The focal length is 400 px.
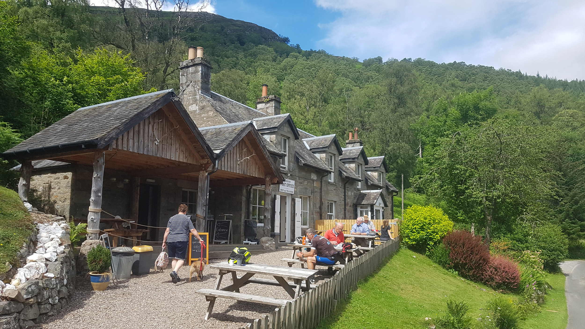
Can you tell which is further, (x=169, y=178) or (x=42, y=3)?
(x=42, y=3)

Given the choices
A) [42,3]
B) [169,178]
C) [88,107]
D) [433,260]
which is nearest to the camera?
[88,107]

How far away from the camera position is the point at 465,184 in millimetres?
22531

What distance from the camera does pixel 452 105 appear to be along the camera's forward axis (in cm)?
5781

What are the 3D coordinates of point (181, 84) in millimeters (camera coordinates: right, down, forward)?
(-5433, -3922, 19547)

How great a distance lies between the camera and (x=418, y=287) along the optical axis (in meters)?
13.1

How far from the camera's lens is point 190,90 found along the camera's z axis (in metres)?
19.2

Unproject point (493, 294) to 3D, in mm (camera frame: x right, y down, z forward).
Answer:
(8282, 5359, 16469)

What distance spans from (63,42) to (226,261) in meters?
22.9

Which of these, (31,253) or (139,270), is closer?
(31,253)

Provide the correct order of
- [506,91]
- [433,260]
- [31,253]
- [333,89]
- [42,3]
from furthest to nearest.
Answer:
[506,91] > [333,89] > [42,3] > [433,260] > [31,253]

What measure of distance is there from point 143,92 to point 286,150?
40.0ft

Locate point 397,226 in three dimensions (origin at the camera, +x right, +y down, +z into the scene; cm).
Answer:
(543, 321, 2056)

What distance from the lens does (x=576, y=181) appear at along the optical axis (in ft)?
141

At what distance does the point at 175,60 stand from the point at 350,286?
28.9 metres

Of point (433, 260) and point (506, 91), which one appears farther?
point (506, 91)

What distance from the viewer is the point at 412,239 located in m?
19.6

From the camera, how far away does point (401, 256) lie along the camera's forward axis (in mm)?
17359

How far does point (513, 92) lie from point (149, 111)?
80597 mm

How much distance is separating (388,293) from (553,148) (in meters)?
42.7

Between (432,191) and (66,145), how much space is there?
20328 mm

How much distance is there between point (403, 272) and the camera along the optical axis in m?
14.3

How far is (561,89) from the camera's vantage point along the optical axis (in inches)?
3120
